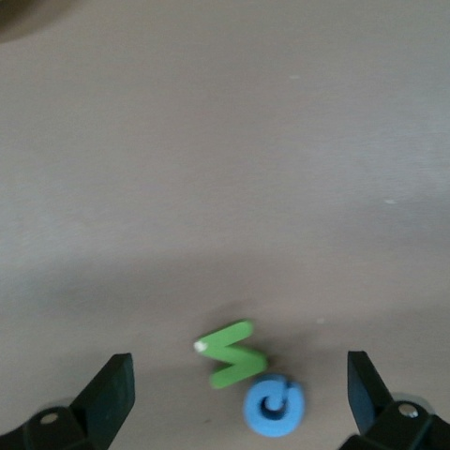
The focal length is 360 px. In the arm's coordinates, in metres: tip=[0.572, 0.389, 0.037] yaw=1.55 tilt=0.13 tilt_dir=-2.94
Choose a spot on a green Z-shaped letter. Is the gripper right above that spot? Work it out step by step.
Green Z-shaped letter: pixel (247, 363)
Where the gripper would land: (245, 337)
Offset right in the image ≈ 0.000 m
Offset up in the image ≈ -0.015 m
Image right, in the arm's axes = (cos(yaw), sin(yaw)) = (cos(1.55), sin(1.55)) = (0.021, 1.000)
Image up, in the arm's axes = (-sin(yaw), cos(yaw)) = (-1.000, 0.021)
Move = offset right × image right + offset up × image up = 0.000 × (0.021, 1.000) + (-0.015) × (-1.000, 0.021) = (0.015, 0.000) m
Goal = tip + move = (0.572, 0.389) + (0.015, 0.000) = (0.587, 0.389) m
Length of the move = √(0.015² + 0.000²) = 0.015 m
Lined up (within 0.02 m)? 0.015 < 0.02, so yes
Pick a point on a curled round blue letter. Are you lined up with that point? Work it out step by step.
Curled round blue letter: pixel (274, 403)
Where the gripper would land: (245, 337)
Offset right in the image ≈ 0.015 m
Offset up in the image ≈ -0.037 m
Image right, in the arm's axes = (cos(yaw), sin(yaw)) = (cos(1.55), sin(1.55)) = (0.021, 1.000)
Image up, in the arm's axes = (-sin(yaw), cos(yaw)) = (-1.000, 0.021)
Move = offset right × image right + offset up × image up = 0.015 × (0.021, 1.000) + (-0.037) × (-1.000, 0.021) = (0.037, 0.014) m
Goal = tip + move = (0.572, 0.389) + (0.037, 0.014) = (0.609, 0.403) m
Length of the move = √(0.037² + 0.014²) = 0.040 m
Lined up (within 0.02 m)? 0.040 ≥ 0.02, so no
